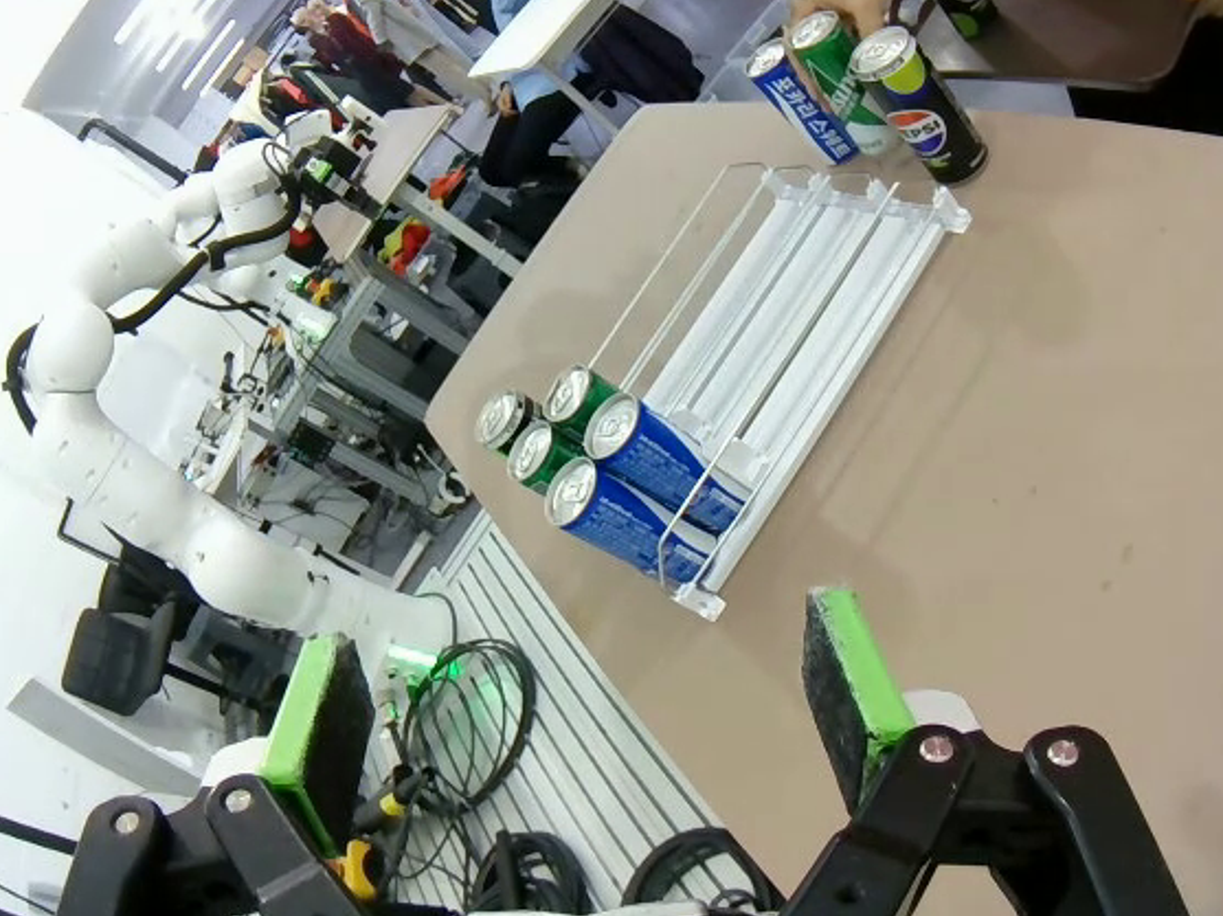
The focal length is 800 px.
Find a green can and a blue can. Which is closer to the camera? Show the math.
Green can: at (824, 42), depth ≈ 62.6 cm
Blue can: at (589, 504), depth ≈ 52.9 cm
Comparison: 52.9 < 62.6
Closer: blue can
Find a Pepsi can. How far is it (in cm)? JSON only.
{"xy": [892, 64], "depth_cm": 54.3}
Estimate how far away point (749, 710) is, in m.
0.52
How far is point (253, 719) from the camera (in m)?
3.12
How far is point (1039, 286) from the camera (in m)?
0.52
